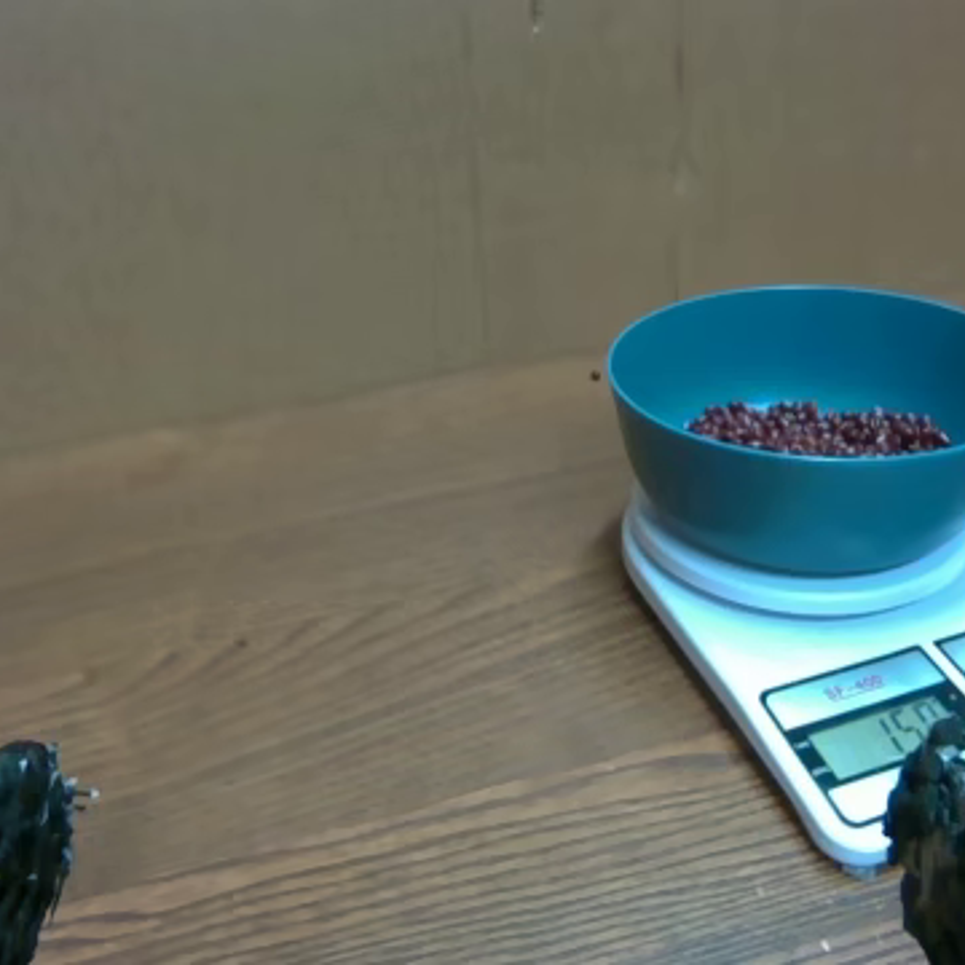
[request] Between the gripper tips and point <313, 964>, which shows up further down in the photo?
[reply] Point <313, 964>
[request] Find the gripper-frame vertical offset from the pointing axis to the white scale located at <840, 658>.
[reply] Down: 123 mm
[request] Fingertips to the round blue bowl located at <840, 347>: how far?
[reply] Roughly 372 mm
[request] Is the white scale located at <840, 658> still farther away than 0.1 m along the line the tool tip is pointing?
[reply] Yes
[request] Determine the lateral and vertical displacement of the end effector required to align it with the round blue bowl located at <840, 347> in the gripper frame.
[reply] Right: 164 mm; down: 51 mm
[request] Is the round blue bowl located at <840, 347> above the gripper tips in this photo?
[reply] Yes
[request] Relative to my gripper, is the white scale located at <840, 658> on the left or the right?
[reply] Right
